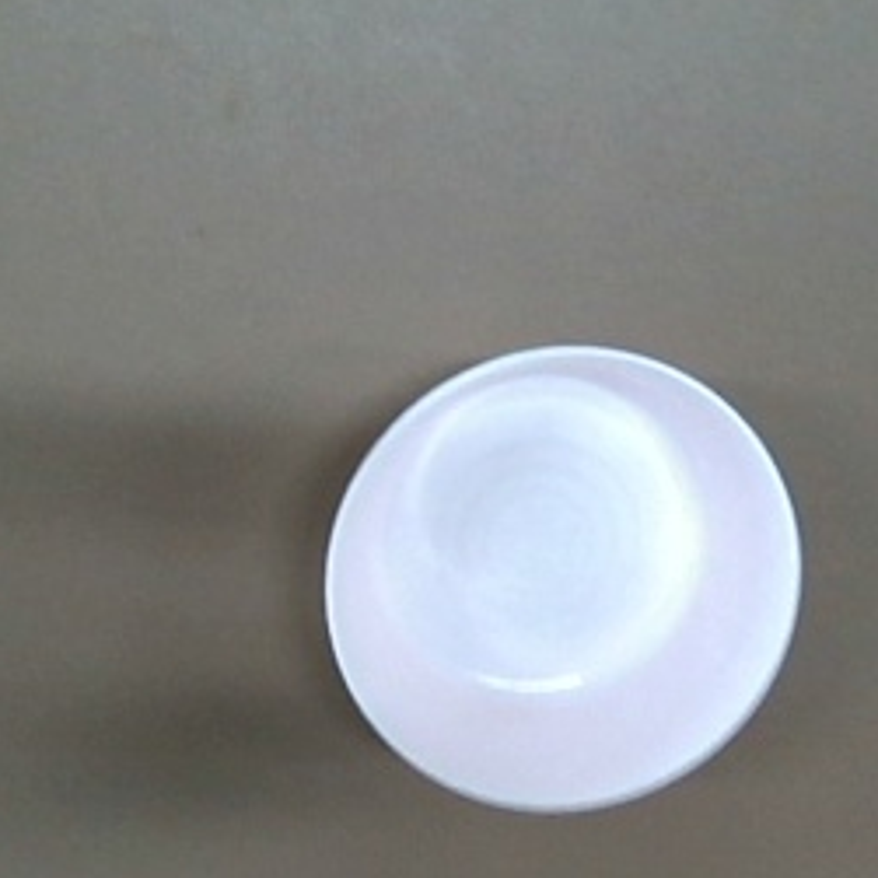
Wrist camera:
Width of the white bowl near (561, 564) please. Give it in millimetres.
That'd be about 129 mm.
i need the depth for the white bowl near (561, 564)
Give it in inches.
14.9 in, roughly.
